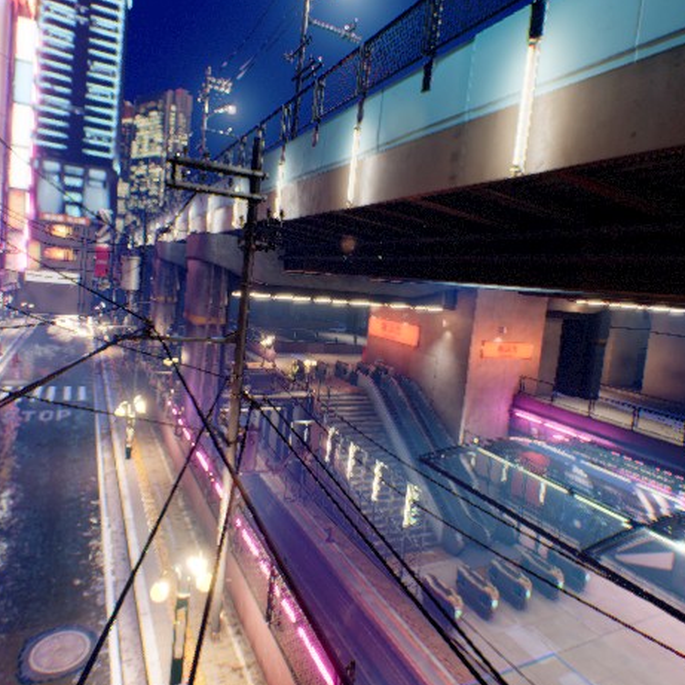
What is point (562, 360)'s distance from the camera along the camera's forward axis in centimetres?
4047

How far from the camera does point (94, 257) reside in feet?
203

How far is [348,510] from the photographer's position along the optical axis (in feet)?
89.4

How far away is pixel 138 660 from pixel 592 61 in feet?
41.3

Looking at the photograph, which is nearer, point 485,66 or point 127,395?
point 485,66

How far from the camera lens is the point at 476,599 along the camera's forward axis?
70.9ft

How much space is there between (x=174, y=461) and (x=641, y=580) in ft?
79.0

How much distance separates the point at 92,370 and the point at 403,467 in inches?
853

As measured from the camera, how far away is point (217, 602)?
32.3ft

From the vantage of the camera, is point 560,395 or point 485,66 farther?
point 560,395

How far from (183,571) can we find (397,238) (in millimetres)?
11440

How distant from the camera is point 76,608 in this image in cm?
1050

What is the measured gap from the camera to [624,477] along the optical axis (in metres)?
20.0

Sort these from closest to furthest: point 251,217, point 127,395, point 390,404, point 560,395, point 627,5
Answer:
point 627,5 → point 251,217 → point 127,395 → point 390,404 → point 560,395

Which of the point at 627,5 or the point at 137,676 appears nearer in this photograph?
the point at 627,5

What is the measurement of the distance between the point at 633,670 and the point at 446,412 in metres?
15.9

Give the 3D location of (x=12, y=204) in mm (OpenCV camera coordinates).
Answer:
(-27699, -11690, 37621)

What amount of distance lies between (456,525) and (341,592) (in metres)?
8.67

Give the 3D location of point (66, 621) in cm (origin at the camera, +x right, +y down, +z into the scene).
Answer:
(-586, 585, 1009)

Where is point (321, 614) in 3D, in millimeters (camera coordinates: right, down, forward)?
(-996, 11887, 21743)

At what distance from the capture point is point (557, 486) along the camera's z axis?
1814 cm

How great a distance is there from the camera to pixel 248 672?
9278 millimetres

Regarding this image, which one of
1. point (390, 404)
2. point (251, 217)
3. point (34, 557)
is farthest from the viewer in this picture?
point (390, 404)
